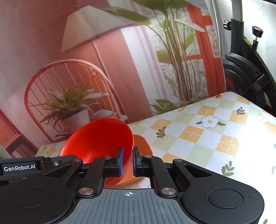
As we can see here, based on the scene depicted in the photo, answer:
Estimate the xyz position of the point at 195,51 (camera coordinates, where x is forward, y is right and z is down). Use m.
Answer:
(0.509, 0.243, -0.251)

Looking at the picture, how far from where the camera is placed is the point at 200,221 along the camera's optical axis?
36mm

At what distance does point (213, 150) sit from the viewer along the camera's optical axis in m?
0.30

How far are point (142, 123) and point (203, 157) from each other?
0.25 meters

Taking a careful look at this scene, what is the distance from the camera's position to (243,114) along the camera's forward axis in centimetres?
33.9

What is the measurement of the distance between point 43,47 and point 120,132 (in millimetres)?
464

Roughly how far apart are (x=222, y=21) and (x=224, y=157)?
3.171 ft

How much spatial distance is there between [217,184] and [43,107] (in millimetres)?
644

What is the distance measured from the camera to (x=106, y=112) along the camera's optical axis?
612 mm

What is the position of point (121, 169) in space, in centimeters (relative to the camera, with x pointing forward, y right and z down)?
(9.3, -1.1, 4.1)

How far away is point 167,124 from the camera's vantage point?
1.434 feet

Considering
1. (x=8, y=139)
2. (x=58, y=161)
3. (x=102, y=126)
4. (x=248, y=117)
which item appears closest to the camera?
(x=58, y=161)

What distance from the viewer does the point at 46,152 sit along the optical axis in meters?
0.53

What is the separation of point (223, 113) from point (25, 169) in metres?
0.47

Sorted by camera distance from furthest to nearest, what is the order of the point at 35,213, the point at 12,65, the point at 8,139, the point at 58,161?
the point at 8,139 → the point at 12,65 → the point at 58,161 → the point at 35,213

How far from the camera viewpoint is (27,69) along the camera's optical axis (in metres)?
0.40

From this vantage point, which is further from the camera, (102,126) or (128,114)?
(128,114)

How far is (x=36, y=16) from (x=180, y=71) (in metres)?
0.61

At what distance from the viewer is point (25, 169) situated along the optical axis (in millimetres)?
91

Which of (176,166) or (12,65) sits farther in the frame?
(12,65)

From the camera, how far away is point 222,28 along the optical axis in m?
0.73

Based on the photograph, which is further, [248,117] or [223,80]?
[223,80]

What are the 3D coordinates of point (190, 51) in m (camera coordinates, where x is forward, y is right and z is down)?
(0.509, 0.215, -0.247)
